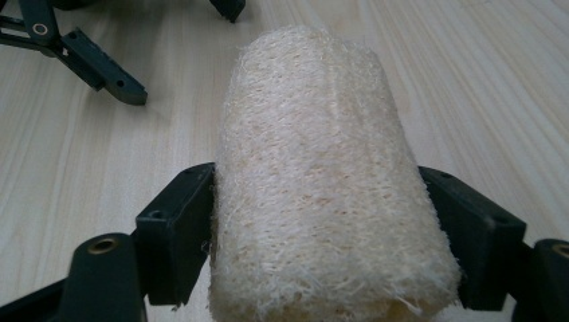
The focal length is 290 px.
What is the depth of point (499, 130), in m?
0.133
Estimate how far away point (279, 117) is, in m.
0.080
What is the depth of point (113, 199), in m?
0.137
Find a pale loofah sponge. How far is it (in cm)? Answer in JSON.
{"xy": [333, 252], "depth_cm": 5.9}
